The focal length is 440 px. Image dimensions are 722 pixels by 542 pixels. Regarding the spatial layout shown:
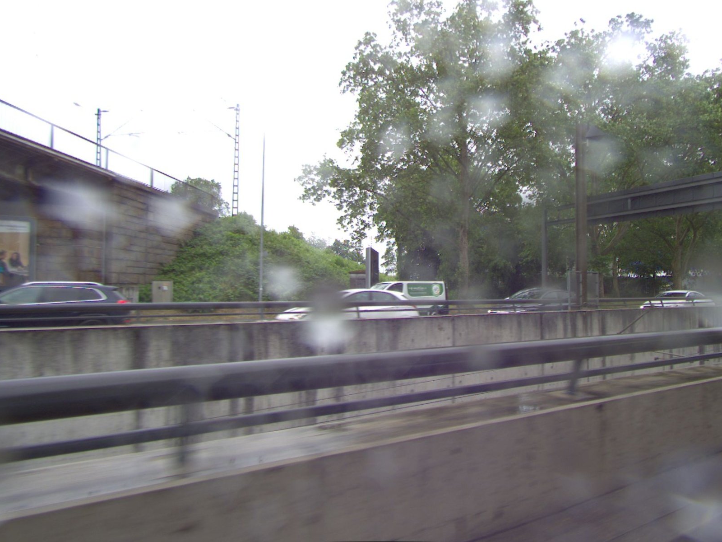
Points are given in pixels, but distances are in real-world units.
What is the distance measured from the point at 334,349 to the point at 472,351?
426cm

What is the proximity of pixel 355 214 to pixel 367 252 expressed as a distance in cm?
441

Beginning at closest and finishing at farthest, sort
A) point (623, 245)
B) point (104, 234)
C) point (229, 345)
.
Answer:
point (229, 345) → point (104, 234) → point (623, 245)

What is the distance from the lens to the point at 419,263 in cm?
6984

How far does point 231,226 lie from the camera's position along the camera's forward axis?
2924 centimetres

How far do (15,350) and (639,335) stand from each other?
60.2 ft

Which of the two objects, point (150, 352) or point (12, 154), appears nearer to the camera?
point (150, 352)

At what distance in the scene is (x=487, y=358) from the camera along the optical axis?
12623mm

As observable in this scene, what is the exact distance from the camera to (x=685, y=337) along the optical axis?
17.7 m

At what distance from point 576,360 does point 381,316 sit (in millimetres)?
7485

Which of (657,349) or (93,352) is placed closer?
(93,352)

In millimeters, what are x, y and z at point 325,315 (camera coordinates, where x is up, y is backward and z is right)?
(-1108, -11577, -921)

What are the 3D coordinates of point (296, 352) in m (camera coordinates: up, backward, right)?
(-1.73, -9.95, -1.42)

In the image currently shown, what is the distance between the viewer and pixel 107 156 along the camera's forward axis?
20.2 metres

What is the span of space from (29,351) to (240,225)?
2279 centimetres

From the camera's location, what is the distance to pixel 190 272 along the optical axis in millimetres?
23593

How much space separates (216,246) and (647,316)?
2192 cm

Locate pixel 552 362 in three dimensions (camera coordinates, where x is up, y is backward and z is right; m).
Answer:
(-2.82, -13.91, 6.15)

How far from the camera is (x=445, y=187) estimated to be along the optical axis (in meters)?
30.4

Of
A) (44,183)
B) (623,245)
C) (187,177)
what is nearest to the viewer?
(44,183)

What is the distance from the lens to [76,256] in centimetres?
1936

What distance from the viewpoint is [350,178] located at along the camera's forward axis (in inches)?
948

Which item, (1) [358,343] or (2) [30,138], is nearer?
(1) [358,343]
